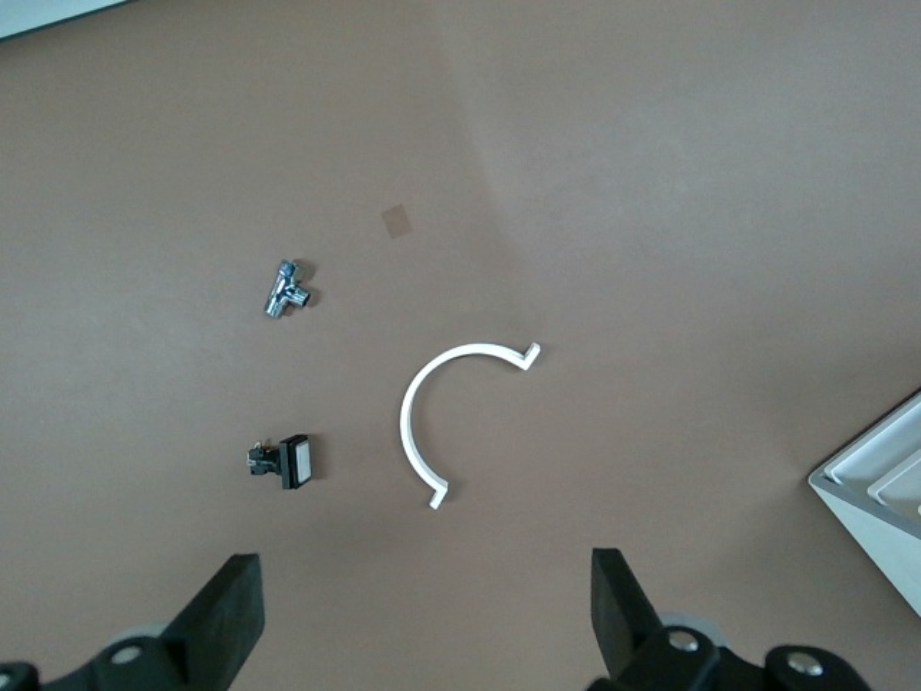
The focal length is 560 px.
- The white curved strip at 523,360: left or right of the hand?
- Right
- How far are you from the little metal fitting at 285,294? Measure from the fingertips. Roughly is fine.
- ~450 millimeters
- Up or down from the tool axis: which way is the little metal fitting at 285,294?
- Up
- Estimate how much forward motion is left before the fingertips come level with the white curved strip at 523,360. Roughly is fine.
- ~399 millimeters
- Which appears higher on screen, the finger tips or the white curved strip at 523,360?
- The white curved strip at 523,360
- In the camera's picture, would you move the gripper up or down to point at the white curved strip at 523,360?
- Up
